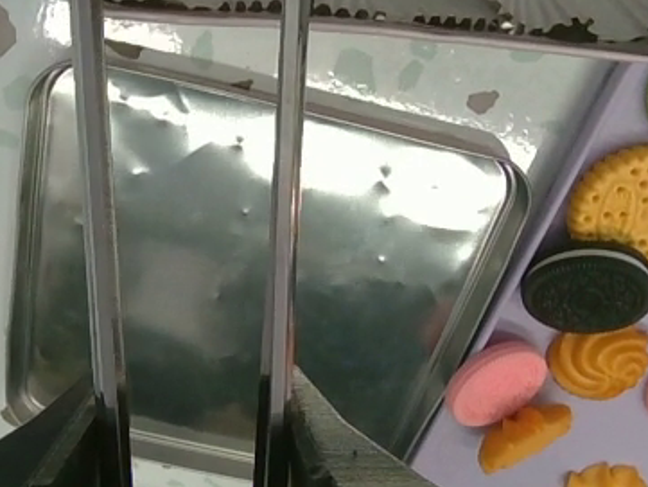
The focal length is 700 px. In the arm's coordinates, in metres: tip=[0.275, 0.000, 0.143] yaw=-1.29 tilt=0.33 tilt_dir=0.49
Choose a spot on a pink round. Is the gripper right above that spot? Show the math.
Pink round: at (499, 380)
Going straight down, the gripper lands at: (237, 150)
Error right in the image ≈ 0.111 m
Error up in the image ≈ -0.091 m
Image right, in the arm's axes = (cos(yaw), sin(yaw)) = (cos(-1.29), sin(-1.29)) = (0.277, -0.961)
Image up, in the arm's axes = (-sin(yaw), cos(yaw)) = (0.961, 0.277)
Move = error right × image right + error up × image up = 0.111 × (0.277, -0.961) + (-0.091) × (0.961, 0.277) = (-0.057, -0.132) m
Goal = tip + move = (0.275, 0.000) + (-0.057, -0.132) = (0.218, -0.132) m
Distance to move = √((-0.057)² + (-0.132)²) = 0.144 m
Lined up (within 0.02 m)? 0.144 ≥ 0.02, so no
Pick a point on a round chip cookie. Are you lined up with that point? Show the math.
Round chip cookie: at (643, 198)
Going straight down, the gripper lands at: (237, 150)
Error right in the image ≈ 0.147 m
Error up in the image ≈ -0.009 m
Image right, in the arm's axes = (cos(yaw), sin(yaw)) = (cos(-1.29), sin(-1.29)) = (0.277, -0.961)
Image up, in the arm's axes = (-sin(yaw), cos(yaw)) = (0.961, 0.277)
Move = error right × image right + error up × image up = 0.147 × (0.277, -0.961) + (-0.009) × (0.961, 0.277) = (0.032, -0.144) m
Goal = tip + move = (0.275, 0.000) + (0.032, -0.144) = (0.307, -0.144) m
Distance to move = √(0.032² + (-0.144)²) = 0.148 m
Lined up (within 0.02 m)? 0.148 ≥ 0.02, so no
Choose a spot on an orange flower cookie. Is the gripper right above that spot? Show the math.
Orange flower cookie: at (591, 365)
Going straight down, the gripper lands at: (237, 150)
Error right in the image ≈ 0.147 m
Error up in the image ≈ -0.084 m
Image right, in the arm's axes = (cos(yaw), sin(yaw)) = (cos(-1.29), sin(-1.29)) = (0.277, -0.961)
Image up, in the arm's axes = (-sin(yaw), cos(yaw)) = (0.961, 0.277)
Move = error right × image right + error up × image up = 0.147 × (0.277, -0.961) + (-0.084) × (0.961, 0.277) = (-0.040, -0.165) m
Goal = tip + move = (0.275, 0.000) + (-0.040, -0.165) = (0.235, -0.165) m
Distance to move = √((-0.040)² + (-0.165)²) = 0.170 m
Lined up (within 0.02 m)? 0.170 ≥ 0.02, so no
